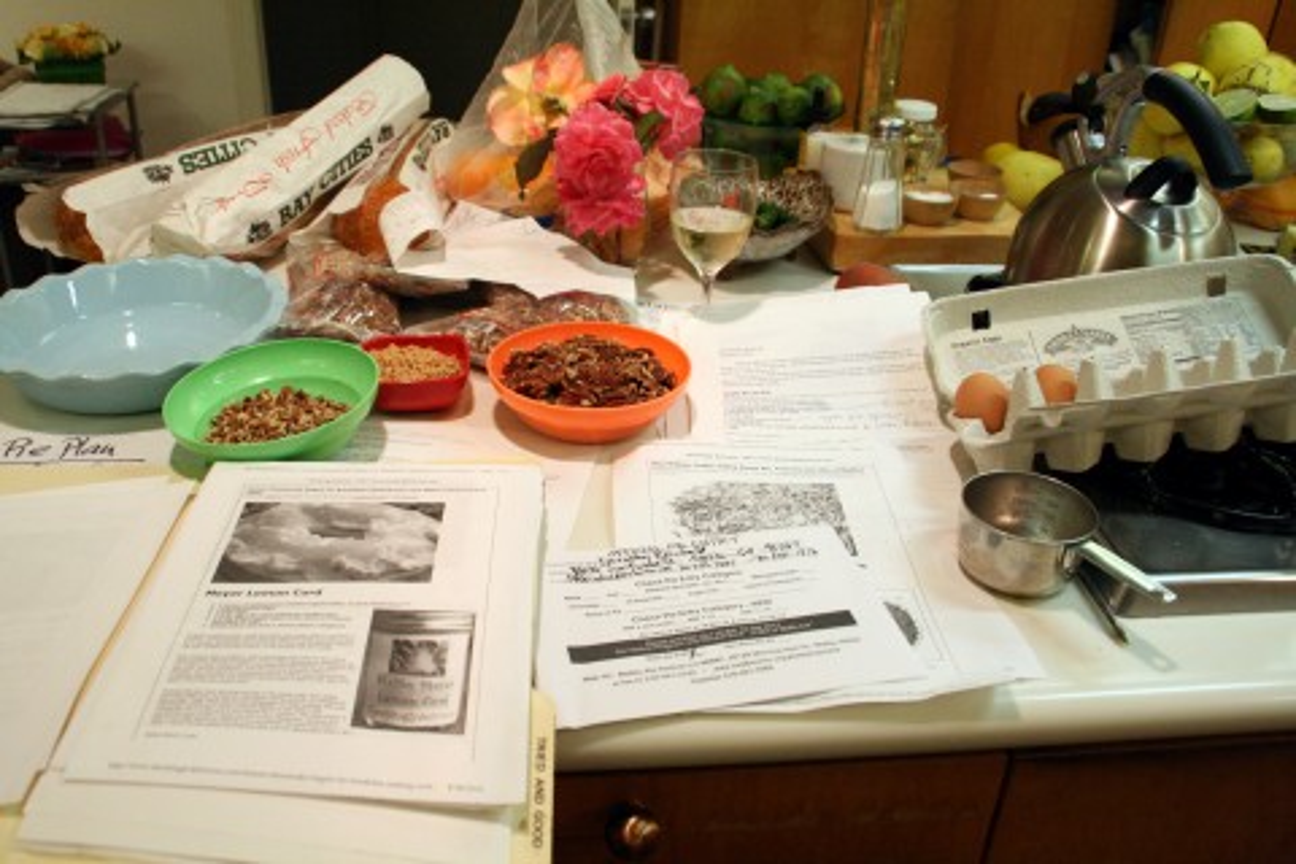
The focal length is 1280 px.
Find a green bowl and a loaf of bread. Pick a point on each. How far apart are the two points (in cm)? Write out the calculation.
Green bowl: at (274, 376), depth ~ 104.4 cm
Loaf of bread: at (295, 168), depth ~ 131.7 cm
Difference across the image ~ 23.4 cm
Depth difference = 131.7 - 104.4 = 27.3 cm
Total distance = sqrt(difference across the image**2 + depth difference**2) = sqrt(23.4**2 + 27.3**2) = 36.0 cm
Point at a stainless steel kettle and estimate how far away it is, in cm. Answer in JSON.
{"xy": [1129, 190], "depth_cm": 111.4}
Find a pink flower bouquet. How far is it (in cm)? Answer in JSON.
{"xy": [581, 141], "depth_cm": 118.5}
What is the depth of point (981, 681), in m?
0.80
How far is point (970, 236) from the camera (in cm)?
137.1
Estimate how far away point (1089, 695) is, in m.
0.81
